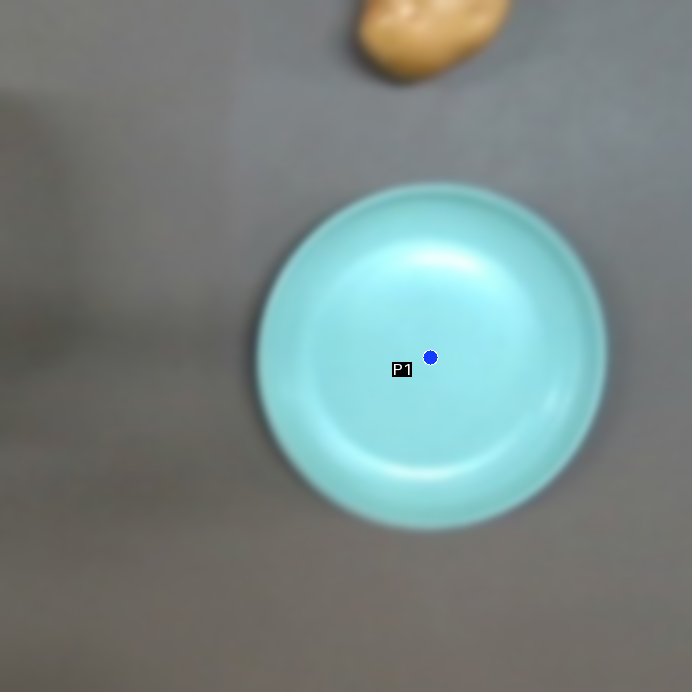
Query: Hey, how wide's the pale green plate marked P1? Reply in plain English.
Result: Best guess: 0.202 m.
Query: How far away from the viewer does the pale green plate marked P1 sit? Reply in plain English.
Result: Looks like 0.591 m.
